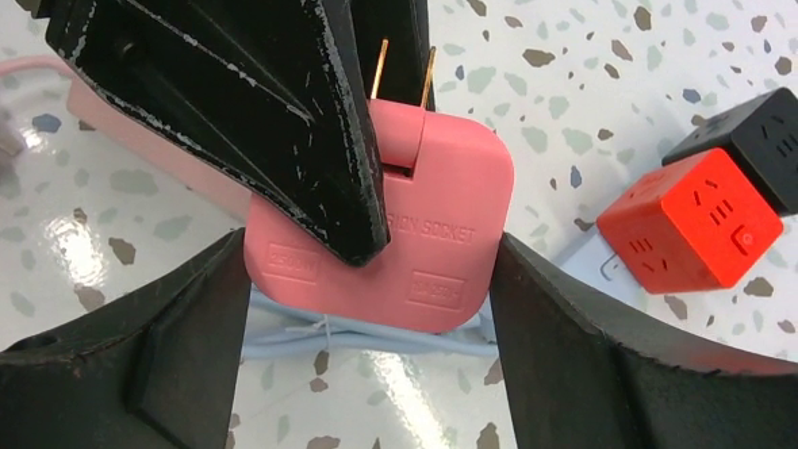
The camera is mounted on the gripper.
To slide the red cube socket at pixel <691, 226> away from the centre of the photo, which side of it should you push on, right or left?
left
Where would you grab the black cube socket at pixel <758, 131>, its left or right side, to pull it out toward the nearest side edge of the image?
right
